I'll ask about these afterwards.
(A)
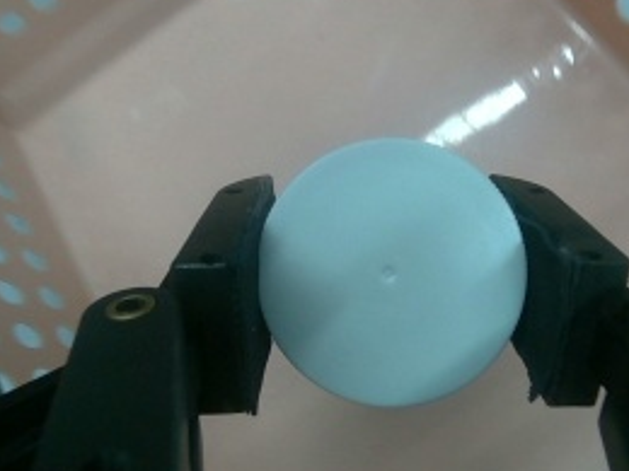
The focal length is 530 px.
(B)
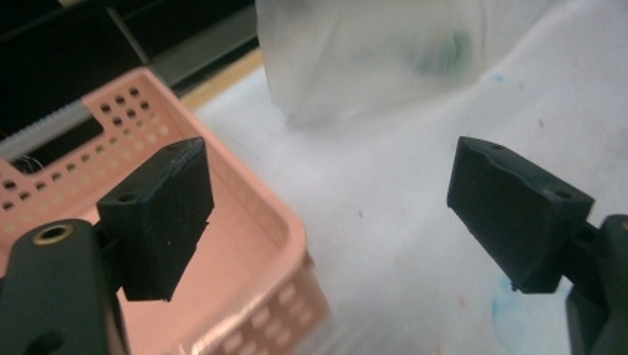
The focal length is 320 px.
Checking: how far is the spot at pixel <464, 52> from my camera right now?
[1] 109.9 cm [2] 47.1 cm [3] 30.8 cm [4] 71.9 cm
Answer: 3
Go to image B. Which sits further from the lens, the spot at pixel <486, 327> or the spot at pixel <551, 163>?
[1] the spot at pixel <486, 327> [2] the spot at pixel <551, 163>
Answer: 2
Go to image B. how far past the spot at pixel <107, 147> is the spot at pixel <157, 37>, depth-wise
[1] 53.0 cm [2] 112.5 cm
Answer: 2
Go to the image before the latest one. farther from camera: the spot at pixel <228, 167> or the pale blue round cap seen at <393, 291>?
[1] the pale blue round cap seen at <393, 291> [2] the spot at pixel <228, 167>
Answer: 2
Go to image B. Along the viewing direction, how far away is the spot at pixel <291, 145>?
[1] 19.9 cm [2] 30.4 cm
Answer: 2
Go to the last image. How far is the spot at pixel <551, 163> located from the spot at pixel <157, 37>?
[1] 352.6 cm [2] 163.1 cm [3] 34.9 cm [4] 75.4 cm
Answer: 2
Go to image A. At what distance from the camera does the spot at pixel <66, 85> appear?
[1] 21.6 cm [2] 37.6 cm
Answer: 1
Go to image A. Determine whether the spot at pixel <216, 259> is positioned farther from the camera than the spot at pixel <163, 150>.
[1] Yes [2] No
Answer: 2
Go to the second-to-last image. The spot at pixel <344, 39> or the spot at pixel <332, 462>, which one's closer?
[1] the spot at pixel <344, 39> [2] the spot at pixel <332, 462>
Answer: 2
